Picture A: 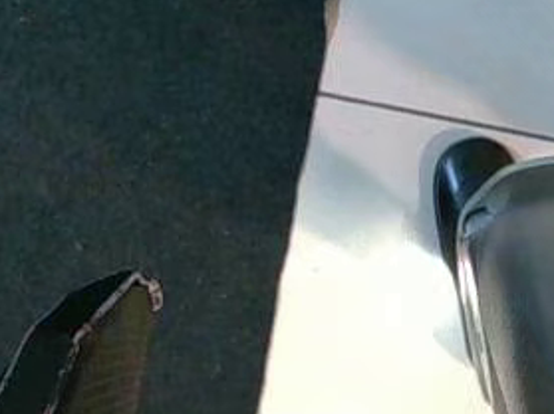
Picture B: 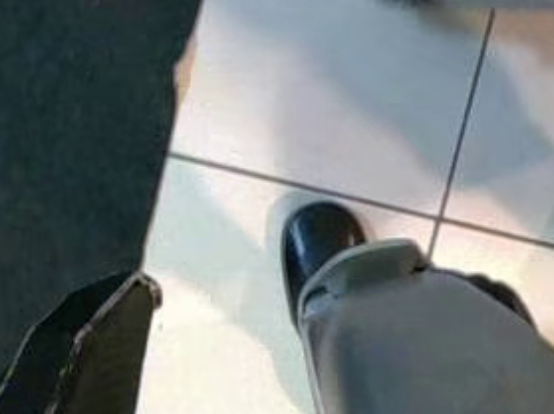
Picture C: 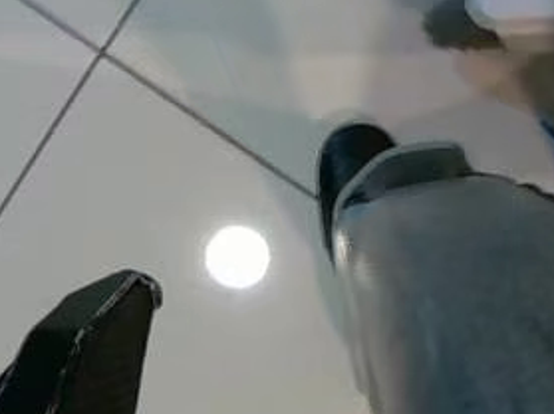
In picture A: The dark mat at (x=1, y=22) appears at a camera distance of 619 millimeters.
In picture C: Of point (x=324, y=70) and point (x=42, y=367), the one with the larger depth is point (x=324, y=70).
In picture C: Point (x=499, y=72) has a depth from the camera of 608 millimeters.
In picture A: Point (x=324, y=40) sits 595 millimeters from the camera.
